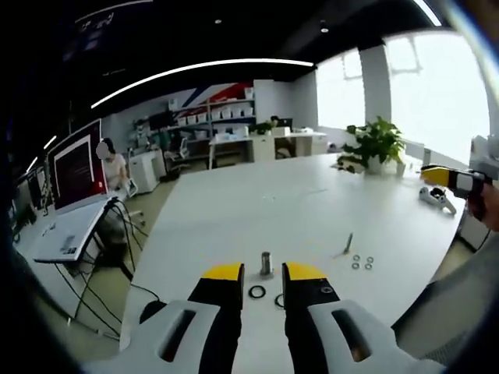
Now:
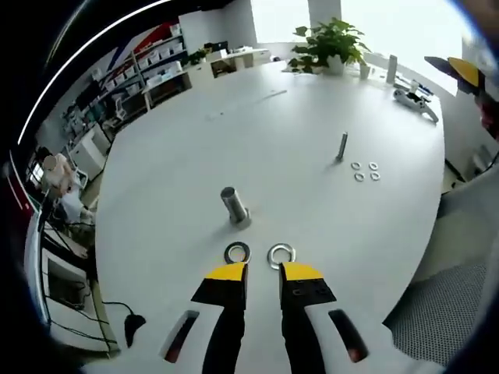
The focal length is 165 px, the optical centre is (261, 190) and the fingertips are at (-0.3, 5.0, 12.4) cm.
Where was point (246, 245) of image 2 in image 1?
[264, 289]
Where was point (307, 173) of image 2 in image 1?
[320, 257]
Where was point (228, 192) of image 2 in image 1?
[266, 253]
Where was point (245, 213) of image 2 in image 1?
[271, 271]
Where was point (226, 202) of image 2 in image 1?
[263, 259]
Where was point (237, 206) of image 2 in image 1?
[268, 265]
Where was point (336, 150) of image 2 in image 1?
[345, 244]
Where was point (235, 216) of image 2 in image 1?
[264, 270]
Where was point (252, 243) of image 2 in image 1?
[269, 289]
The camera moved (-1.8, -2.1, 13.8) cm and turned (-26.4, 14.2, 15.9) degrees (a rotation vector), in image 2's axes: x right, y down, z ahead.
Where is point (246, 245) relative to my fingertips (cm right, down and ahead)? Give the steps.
Match in image 1: (264, 289)
Lens distortion: too large to triangulate
Depth by eye ≈ 20.8 cm
Right of the camera ≈ -2.0 cm
Down from the camera ≈ 7.2 cm
From the fingertips = (right, down, depth) − fingertips = (-2.0, 7.2, 20.8) − (-0.3, 5.0, 12.4) = (-1.7, 2.2, 8.4) cm
Would closing now pinch that exact spot? no
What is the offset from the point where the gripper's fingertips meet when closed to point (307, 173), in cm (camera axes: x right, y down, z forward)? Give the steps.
Match in image 1: (320, 257)
Lens distortion: too large to triangulate
Depth by eye ≈ 26.9 cm
Right of the camera ≈ 7.8 cm
Down from the camera ≈ -2.9 cm
From the fingertips = (right, down, depth) − fingertips = (7.8, -2.9, 26.9) − (-0.3, 5.0, 12.4) = (8.1, -7.9, 14.5) cm
Would closing now pinch that exact spot? no
